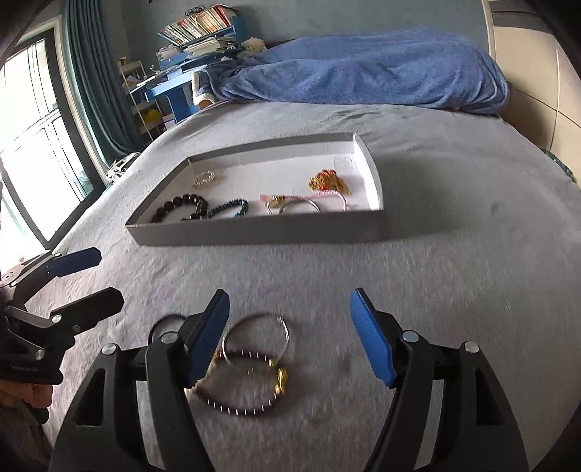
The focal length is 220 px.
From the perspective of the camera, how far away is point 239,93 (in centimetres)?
80.0

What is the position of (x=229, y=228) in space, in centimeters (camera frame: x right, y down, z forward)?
(-5.3, -0.9, 19.8)

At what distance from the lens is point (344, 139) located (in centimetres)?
30.1

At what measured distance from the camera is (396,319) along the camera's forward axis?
0.135m

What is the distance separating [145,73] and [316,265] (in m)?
2.396

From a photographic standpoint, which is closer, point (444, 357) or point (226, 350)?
point (444, 357)

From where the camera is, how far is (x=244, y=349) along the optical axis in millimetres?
140

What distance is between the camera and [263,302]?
16.6 centimetres

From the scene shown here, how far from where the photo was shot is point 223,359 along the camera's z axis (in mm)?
134

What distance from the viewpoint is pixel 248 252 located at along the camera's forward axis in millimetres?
206

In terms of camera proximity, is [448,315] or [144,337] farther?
[144,337]

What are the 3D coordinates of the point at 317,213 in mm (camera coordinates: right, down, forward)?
(24, -19, 174)

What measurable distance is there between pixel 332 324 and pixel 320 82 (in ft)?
2.818

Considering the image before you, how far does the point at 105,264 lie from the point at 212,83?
921 millimetres

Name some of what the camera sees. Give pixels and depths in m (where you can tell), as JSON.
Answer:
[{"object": "thin silver hoop", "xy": [256, 340]}, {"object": "grey bed cover", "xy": [454, 272], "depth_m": 0.147}, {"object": "blue blanket", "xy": [363, 73], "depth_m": 0.625}]

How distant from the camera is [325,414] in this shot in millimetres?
99

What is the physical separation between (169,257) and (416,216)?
0.268 m

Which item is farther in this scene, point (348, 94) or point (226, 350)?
point (348, 94)
